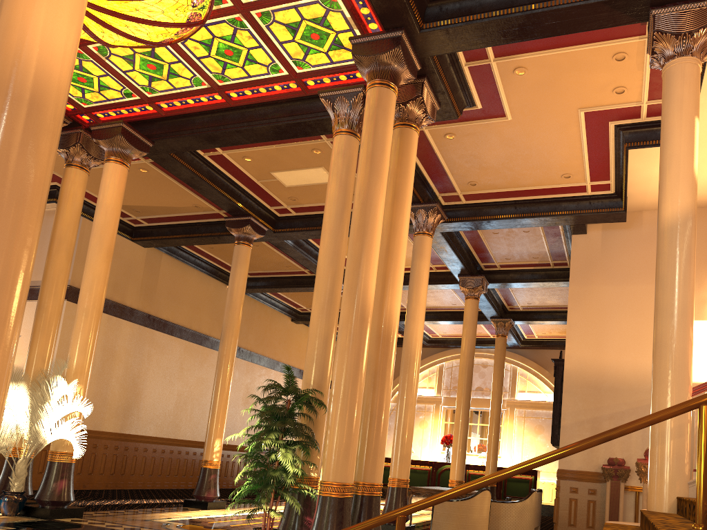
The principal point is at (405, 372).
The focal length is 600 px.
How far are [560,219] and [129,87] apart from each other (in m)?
7.44

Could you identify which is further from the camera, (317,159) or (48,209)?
(48,209)

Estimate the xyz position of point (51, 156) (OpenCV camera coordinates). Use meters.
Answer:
(-1.68, -1.02, 2.86)

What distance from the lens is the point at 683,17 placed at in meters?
5.93

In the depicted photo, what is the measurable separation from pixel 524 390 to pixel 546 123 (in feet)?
48.8

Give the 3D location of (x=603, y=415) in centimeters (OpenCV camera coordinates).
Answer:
(373, 79, 1100)

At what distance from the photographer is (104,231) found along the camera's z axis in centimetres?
904

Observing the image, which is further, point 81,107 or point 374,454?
point 81,107

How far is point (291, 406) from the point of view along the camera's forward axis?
22.1 feet

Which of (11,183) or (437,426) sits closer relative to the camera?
(11,183)

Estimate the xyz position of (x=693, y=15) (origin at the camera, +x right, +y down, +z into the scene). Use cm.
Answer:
(283, -350, 590)

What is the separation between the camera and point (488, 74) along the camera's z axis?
7747 mm

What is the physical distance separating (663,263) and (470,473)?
14815 millimetres

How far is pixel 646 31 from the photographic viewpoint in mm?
6767

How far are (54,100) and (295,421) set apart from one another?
13.4 ft

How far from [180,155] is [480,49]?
219 inches

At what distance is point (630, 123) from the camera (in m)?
8.49

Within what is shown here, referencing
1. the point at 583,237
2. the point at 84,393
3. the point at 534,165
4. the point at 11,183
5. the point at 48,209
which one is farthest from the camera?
the point at 48,209

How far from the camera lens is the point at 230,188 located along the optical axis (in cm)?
1151

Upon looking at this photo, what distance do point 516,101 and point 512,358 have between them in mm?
15192

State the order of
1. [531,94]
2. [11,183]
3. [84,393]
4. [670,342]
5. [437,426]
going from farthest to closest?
1. [437,426]
2. [84,393]
3. [531,94]
4. [670,342]
5. [11,183]

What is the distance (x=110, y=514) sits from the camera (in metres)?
9.37

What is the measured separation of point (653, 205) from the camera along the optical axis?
36.7ft
